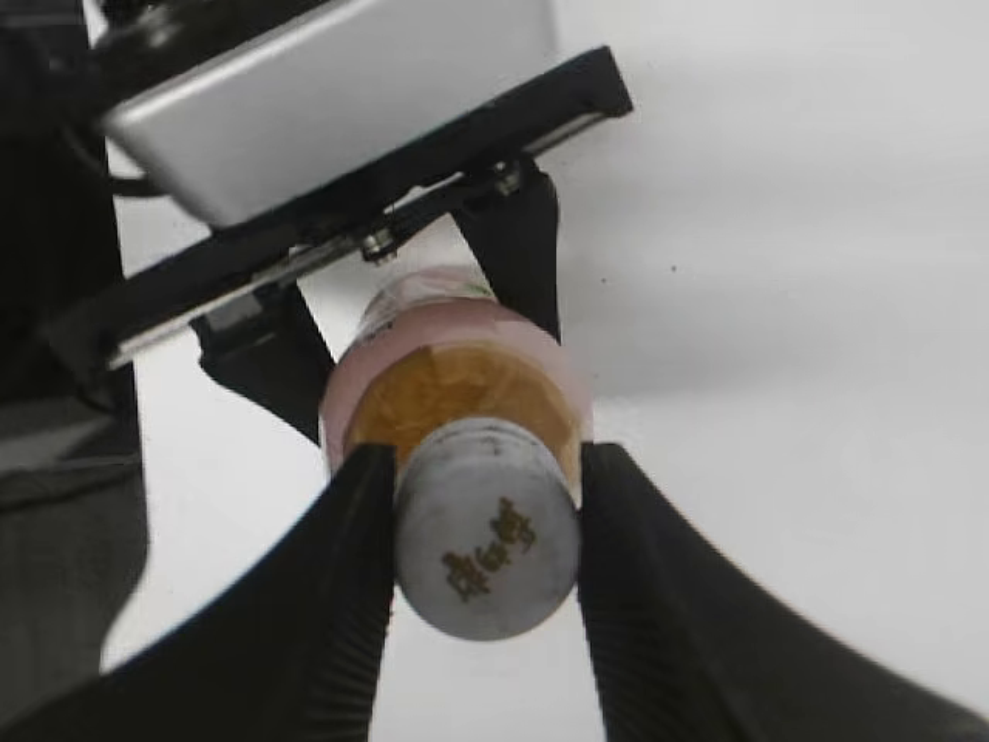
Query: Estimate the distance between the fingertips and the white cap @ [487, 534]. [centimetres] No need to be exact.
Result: 2 cm
